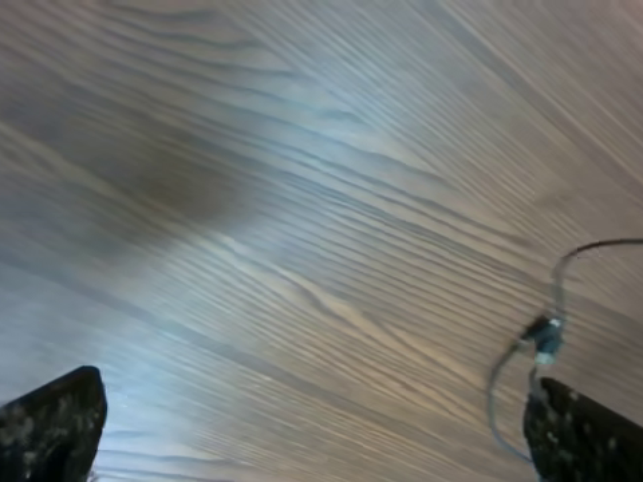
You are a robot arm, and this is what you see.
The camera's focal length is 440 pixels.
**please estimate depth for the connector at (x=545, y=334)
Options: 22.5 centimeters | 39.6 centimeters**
39.6 centimeters

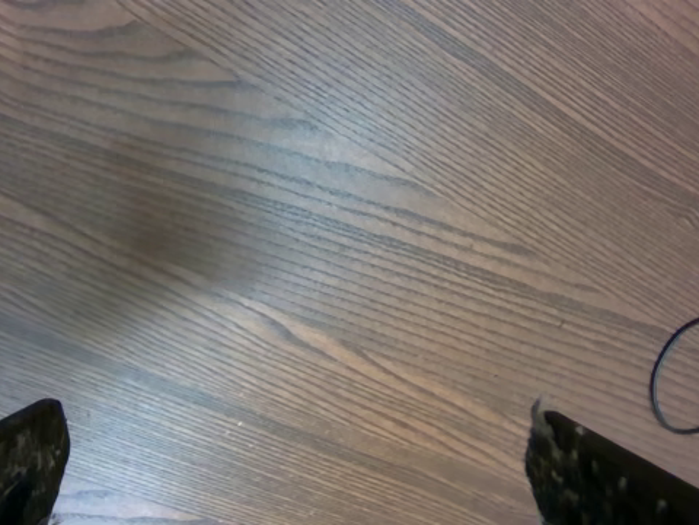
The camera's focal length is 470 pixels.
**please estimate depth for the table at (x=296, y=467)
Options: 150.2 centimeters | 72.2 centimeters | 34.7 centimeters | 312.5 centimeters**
34.7 centimeters

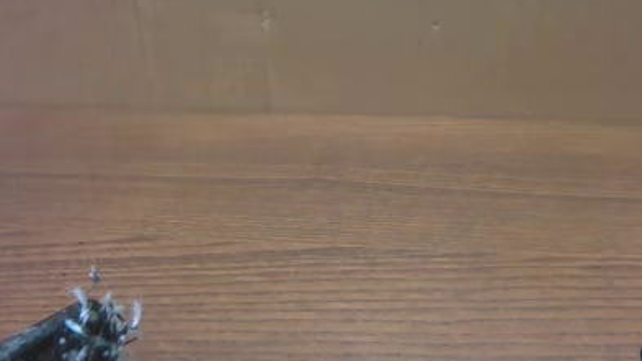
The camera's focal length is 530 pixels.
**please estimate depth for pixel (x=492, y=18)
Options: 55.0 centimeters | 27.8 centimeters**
55.0 centimeters

